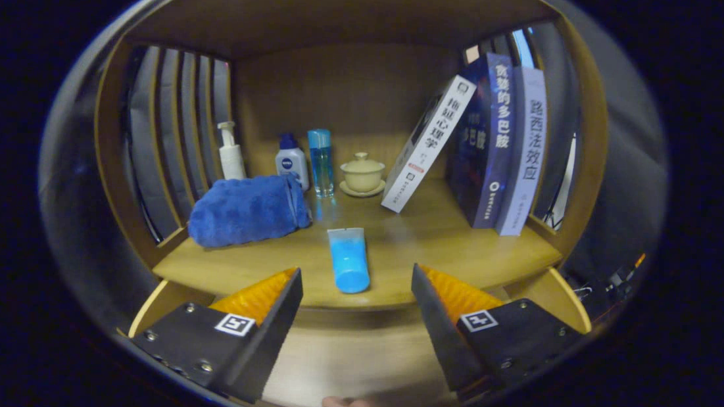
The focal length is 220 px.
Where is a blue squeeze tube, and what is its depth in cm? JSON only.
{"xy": [348, 259], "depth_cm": 17.8}
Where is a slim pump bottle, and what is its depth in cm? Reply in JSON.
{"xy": [231, 152], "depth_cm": 35.6}
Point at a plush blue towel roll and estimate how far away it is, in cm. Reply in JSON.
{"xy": [247, 210], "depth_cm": 23.9}
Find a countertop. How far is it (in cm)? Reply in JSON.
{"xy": [432, 233], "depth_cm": 26.8}
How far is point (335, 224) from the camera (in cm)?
30.2
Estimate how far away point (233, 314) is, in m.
0.066
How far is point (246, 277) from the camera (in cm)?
19.0
